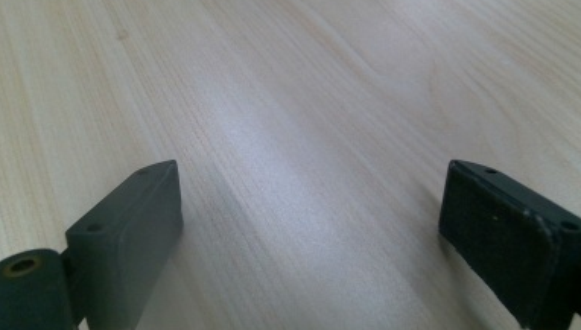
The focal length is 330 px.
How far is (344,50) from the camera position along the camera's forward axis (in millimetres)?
138

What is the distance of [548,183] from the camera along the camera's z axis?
111 millimetres

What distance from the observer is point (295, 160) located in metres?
0.114

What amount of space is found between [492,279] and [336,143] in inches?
2.42

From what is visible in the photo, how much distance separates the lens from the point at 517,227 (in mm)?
62

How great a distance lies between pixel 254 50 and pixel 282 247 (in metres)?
0.083

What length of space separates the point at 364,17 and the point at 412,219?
3.74 inches

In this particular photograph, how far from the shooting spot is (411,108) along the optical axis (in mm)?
124

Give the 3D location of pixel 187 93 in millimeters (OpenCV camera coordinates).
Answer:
(-40, -28, 127)

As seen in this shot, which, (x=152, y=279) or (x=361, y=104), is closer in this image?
(x=152, y=279)

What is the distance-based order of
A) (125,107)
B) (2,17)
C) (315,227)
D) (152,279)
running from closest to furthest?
(152,279) → (315,227) → (125,107) → (2,17)

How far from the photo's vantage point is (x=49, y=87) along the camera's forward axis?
12.8 cm

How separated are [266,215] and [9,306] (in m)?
0.066

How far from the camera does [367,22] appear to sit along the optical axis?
0.147m

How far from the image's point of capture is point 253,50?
0.138 metres

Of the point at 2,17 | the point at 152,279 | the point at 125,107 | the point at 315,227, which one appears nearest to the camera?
the point at 152,279

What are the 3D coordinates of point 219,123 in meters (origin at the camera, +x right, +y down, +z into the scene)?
(-0.026, -0.015, 0.120)

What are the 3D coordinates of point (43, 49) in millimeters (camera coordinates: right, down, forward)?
(-106, -50, 137)

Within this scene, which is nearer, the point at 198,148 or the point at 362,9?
the point at 198,148

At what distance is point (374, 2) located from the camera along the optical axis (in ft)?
0.504

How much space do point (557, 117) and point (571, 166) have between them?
0.068ft

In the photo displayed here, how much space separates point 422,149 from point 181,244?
0.281ft
